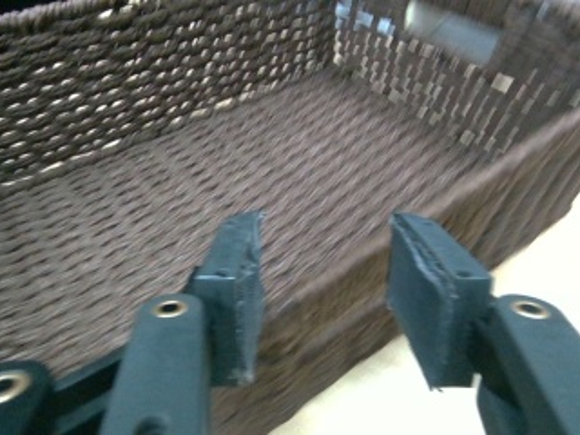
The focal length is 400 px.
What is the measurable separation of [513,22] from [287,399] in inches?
11.22

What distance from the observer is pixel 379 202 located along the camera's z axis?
0.937 ft

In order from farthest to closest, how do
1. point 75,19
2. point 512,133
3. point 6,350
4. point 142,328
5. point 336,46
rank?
point 336,46 → point 512,133 → point 75,19 → point 6,350 → point 142,328

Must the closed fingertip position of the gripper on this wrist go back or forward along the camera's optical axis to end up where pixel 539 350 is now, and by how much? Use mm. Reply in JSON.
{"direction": "back", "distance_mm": 54}

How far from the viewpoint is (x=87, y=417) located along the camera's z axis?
0.194ft

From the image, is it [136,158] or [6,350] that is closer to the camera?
[6,350]

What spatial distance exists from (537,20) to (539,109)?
0.192ft

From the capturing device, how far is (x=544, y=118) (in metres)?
0.274

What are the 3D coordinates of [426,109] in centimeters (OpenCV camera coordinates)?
(12.0, -9.4, 34.3)

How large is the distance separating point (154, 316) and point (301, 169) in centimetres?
24.9

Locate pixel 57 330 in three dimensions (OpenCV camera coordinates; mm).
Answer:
(-136, 66, 230)

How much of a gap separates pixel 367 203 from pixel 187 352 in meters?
0.238

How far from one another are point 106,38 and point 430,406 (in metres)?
0.313

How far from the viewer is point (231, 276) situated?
73 millimetres

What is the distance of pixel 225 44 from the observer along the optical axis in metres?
0.337

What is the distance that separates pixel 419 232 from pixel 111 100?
289 millimetres

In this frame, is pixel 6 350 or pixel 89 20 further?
pixel 89 20

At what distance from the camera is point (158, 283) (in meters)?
0.248

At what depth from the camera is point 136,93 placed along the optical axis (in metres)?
0.314

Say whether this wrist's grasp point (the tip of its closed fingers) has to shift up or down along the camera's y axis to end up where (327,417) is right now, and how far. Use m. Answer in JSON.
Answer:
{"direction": "down", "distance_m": 0.095}

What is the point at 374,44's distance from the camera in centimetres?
36.3

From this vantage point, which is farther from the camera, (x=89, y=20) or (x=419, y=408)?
(x=89, y=20)

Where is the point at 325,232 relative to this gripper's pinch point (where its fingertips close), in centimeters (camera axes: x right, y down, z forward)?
(1.4, 0.4, 15.7)

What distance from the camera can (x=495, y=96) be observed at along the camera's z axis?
297 millimetres

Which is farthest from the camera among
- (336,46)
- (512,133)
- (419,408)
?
(336,46)

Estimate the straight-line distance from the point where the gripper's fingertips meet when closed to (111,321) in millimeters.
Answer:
175

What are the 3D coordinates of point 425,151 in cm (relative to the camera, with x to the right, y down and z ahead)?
(11.0, -5.4, 31.9)
